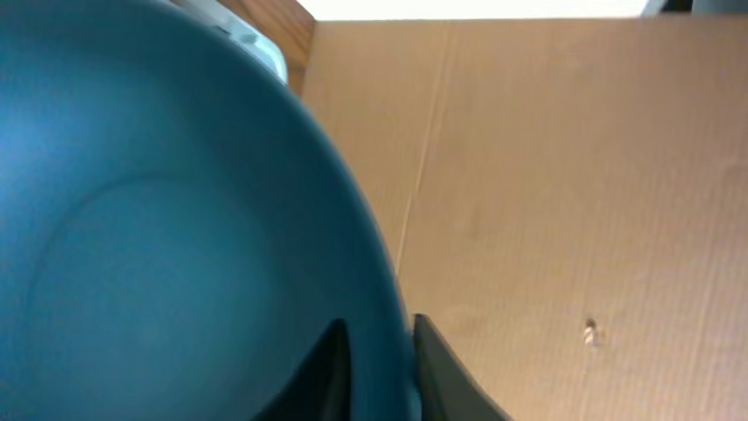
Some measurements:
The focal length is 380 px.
Measured from the camera, the blue bowl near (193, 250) is 13 cm away.
The off-center distance of the blue bowl from the gripper centerline is 6 cm left.
